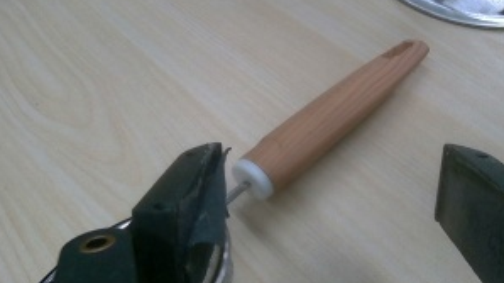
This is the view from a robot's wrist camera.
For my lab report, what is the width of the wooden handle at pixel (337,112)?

0.022 m

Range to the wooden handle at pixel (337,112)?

0.159 m

